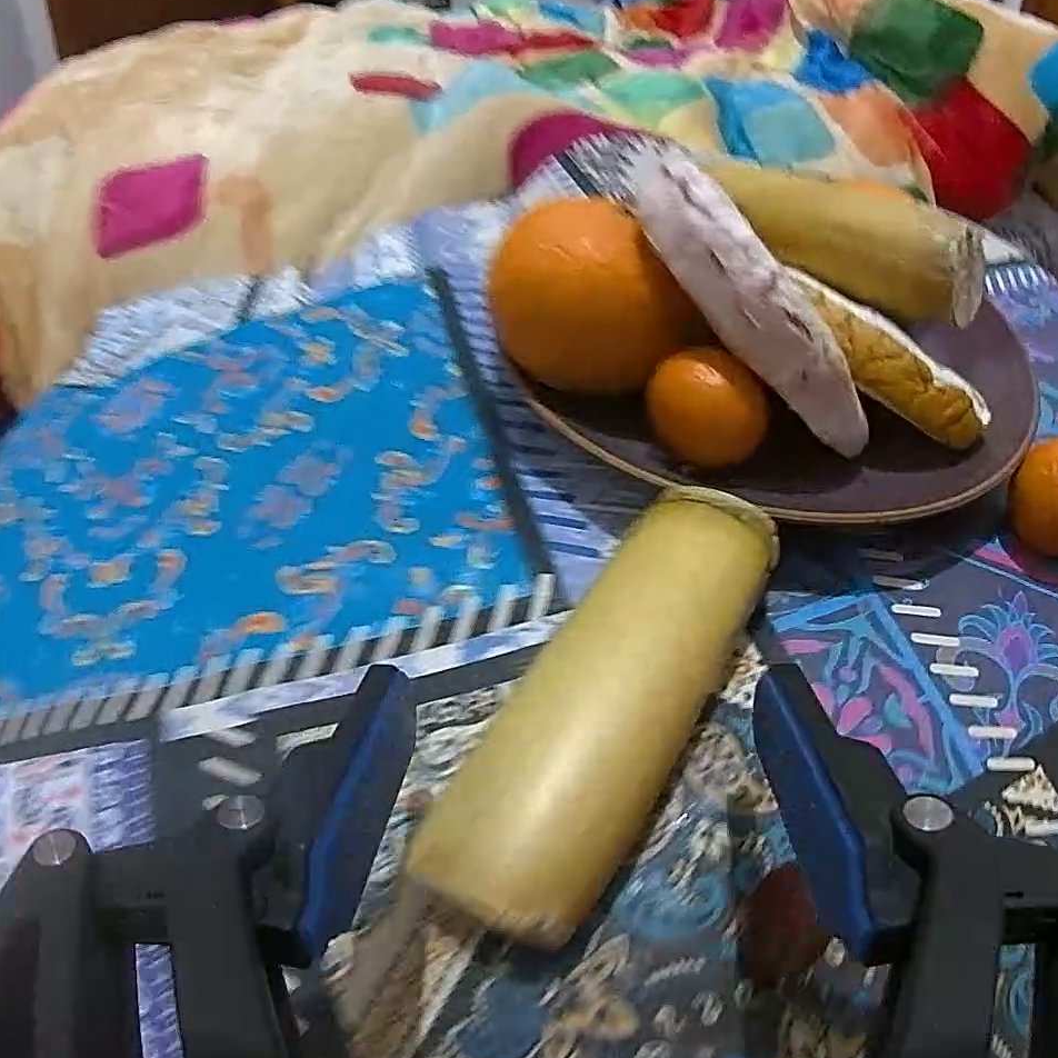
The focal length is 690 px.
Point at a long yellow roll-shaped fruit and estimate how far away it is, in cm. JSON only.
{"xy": [597, 734], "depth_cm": 12.0}
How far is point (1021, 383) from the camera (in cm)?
20.3
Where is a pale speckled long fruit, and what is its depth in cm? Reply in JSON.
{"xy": [751, 311], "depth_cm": 15.4}
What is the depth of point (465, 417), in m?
0.216
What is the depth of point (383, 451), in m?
0.206
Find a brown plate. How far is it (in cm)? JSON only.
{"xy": [975, 477], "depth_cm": 17.4}
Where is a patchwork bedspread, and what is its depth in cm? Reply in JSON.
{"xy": [228, 499], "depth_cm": 19.2}
